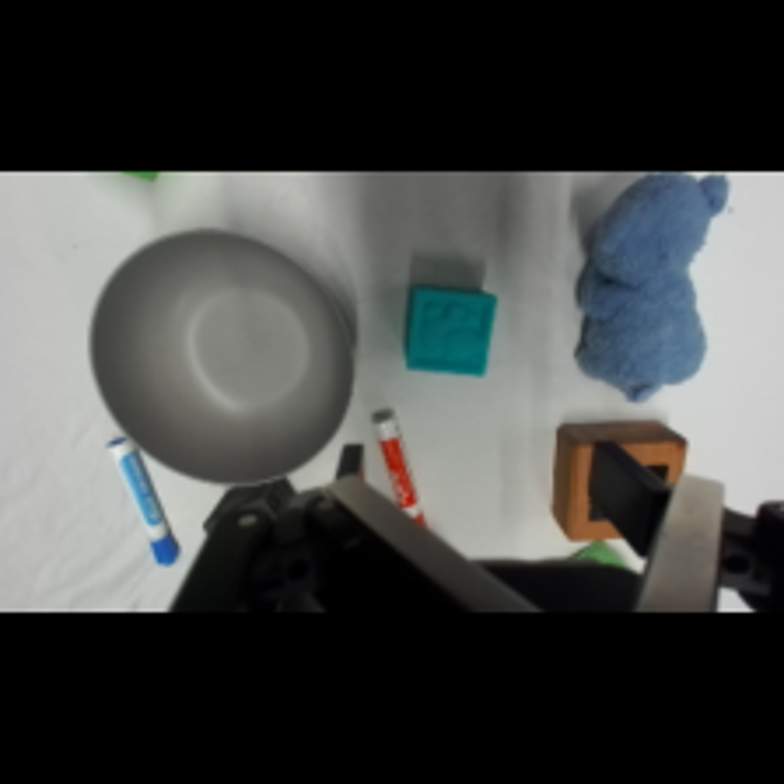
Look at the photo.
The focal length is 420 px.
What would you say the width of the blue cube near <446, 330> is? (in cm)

Roughly 5.5 centimetres.

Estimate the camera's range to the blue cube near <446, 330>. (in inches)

Roughly 11.3 inches.

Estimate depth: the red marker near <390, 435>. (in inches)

Roughly 13.6 inches.

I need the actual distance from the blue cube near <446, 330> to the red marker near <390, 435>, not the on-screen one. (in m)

Roughly 0.104 metres.

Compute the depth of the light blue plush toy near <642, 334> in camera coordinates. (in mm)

Roughly 293 millimetres.

